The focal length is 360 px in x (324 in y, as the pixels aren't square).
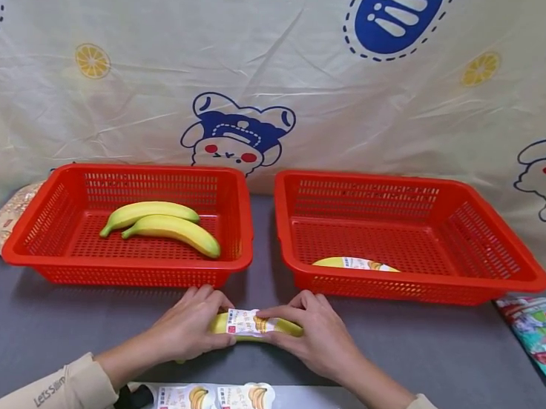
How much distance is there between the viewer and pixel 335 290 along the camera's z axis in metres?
0.56

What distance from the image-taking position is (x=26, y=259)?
0.45 m

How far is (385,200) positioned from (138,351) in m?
0.62

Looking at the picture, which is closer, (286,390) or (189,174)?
(286,390)

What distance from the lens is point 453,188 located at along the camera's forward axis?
2.401 ft

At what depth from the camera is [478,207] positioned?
0.68 meters

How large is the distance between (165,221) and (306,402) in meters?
0.37

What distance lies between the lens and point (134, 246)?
61.2 cm

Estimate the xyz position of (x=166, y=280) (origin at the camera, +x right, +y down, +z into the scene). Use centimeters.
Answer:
(-14.6, 11.6, 47.6)

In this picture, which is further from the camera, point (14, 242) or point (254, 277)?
point (254, 277)

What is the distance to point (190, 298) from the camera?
18.22 inches

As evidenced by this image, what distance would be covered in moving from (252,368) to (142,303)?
0.632 ft

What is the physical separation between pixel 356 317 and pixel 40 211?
515mm

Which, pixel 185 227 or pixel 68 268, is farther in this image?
pixel 185 227

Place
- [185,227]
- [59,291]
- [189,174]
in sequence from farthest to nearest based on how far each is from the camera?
[189,174] → [185,227] → [59,291]

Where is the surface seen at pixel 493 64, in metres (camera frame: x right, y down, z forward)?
(0.346, -0.250, 0.661)

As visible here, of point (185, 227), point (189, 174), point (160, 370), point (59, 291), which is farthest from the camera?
point (189, 174)

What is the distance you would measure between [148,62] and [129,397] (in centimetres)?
52.7

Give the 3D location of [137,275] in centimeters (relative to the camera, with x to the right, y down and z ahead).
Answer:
(-18.3, 10.7, 46.5)

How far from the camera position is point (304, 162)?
716mm

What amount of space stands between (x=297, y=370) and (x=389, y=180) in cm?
44.7

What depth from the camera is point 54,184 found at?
1.877ft

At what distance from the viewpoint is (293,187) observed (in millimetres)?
669
